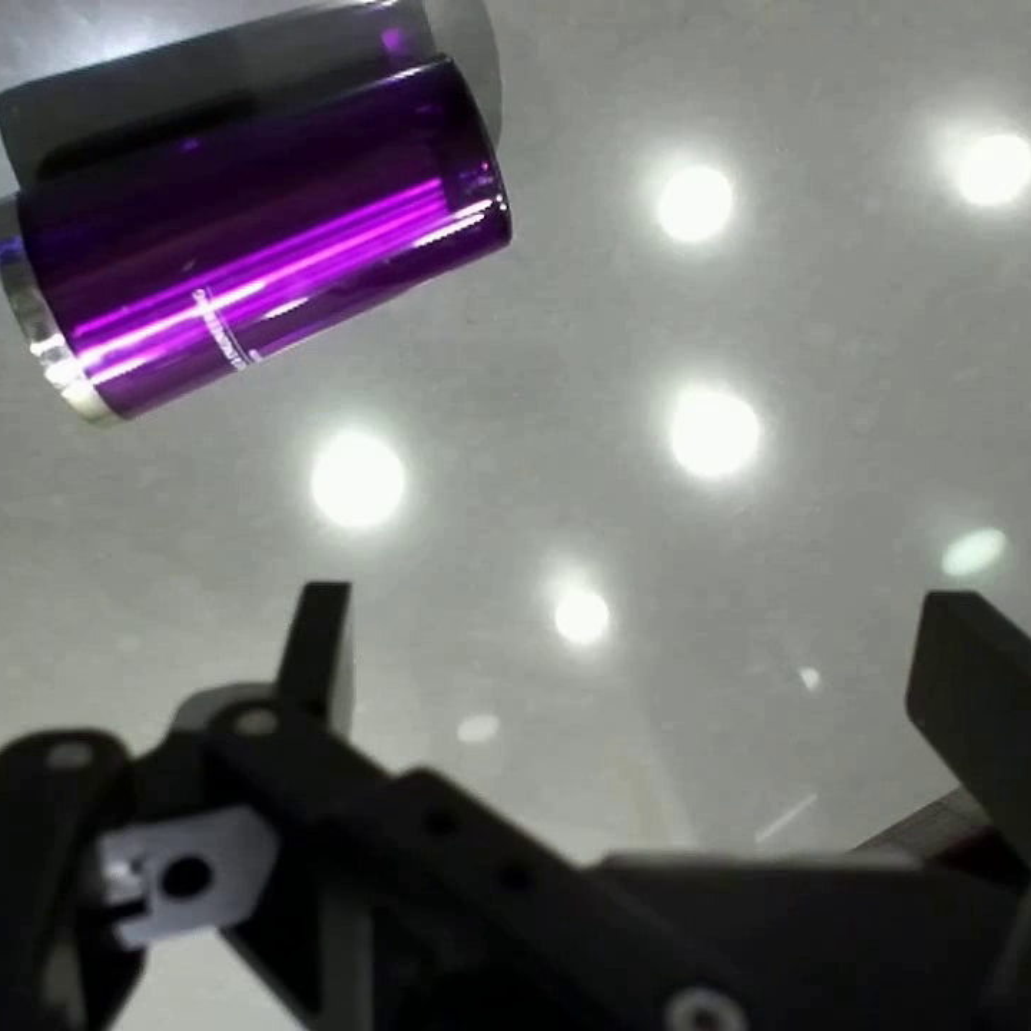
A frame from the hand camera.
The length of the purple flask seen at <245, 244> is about sixteen centimetres.
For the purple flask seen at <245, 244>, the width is seven centimetres.
